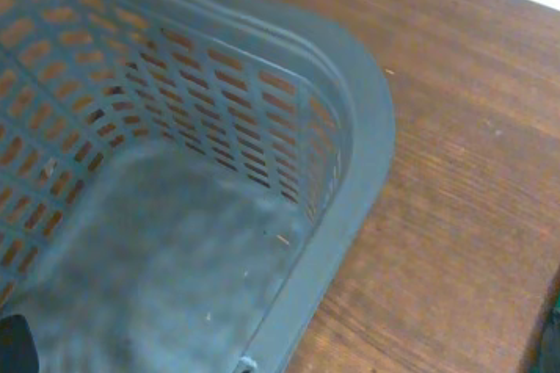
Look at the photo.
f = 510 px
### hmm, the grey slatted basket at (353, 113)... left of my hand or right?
From what I can see, right.

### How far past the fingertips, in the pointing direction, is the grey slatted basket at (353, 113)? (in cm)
Still 13.7 cm.

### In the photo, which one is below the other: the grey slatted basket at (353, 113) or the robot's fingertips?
In the photo, the robot's fingertips are below the grey slatted basket at (353, 113).

